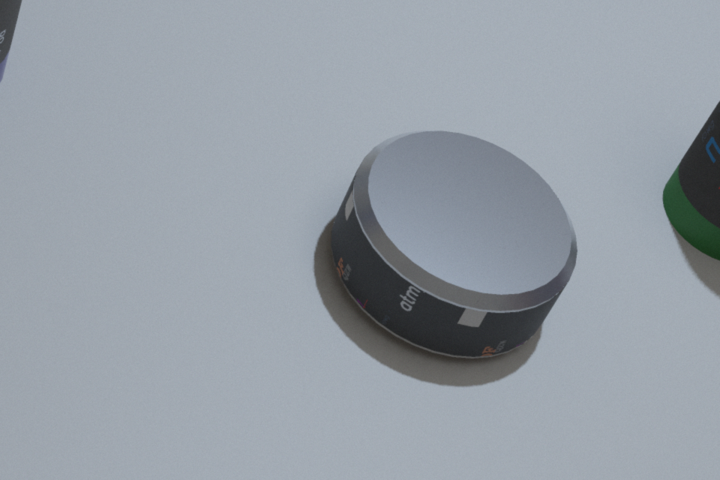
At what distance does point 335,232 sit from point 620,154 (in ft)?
0.507

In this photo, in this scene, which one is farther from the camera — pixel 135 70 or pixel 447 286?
pixel 135 70

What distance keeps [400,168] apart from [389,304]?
0.169 feet

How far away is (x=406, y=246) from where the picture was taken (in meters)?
0.612

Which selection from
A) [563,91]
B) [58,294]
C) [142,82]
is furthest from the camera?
[563,91]

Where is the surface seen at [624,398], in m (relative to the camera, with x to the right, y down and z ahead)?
(0.096, 0.057, 0.647)

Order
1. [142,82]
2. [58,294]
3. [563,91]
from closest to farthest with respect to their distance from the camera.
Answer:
[58,294] < [142,82] < [563,91]

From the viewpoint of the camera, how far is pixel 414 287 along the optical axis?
0.609m

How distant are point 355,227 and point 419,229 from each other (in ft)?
0.074

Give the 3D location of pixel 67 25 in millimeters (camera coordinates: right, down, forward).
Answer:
(-112, -82, 683)

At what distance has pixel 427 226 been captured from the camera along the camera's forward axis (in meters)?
0.622

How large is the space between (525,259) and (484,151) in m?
0.052

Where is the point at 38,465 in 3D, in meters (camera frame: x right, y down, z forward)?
(-0.099, 0.069, 0.549)

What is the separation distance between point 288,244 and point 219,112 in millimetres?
66

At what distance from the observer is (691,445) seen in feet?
2.107

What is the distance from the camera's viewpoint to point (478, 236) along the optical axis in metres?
0.627

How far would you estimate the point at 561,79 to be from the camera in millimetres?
759

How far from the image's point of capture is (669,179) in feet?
2.397

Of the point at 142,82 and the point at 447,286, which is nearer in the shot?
the point at 447,286

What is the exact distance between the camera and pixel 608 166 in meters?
0.731

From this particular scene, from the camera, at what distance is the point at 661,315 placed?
0.682m
